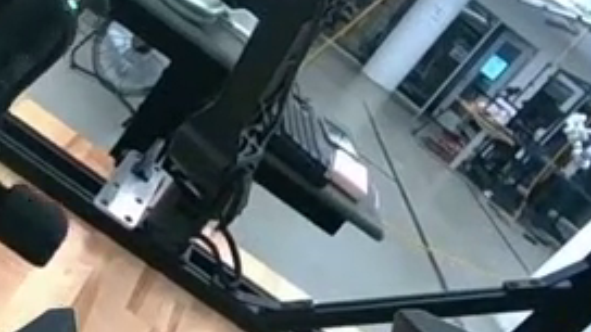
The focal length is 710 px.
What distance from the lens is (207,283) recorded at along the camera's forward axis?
33.45 inches

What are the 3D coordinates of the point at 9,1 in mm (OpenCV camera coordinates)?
(-129, -75, 306)

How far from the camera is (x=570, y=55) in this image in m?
5.746

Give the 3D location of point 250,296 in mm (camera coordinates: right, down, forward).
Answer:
(-58, 164, 881)

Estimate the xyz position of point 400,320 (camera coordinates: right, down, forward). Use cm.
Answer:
(1.5, 2.3, 10.6)

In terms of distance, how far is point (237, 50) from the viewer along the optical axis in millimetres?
1318

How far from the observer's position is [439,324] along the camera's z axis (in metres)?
0.102

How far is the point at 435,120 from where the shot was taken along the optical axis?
19.686 ft

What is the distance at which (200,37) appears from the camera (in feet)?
4.128

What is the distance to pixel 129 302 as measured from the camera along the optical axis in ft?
2.451

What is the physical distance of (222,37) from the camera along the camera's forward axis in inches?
51.85

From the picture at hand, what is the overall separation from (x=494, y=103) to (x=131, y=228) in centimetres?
537.9

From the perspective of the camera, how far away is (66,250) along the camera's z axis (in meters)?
0.748
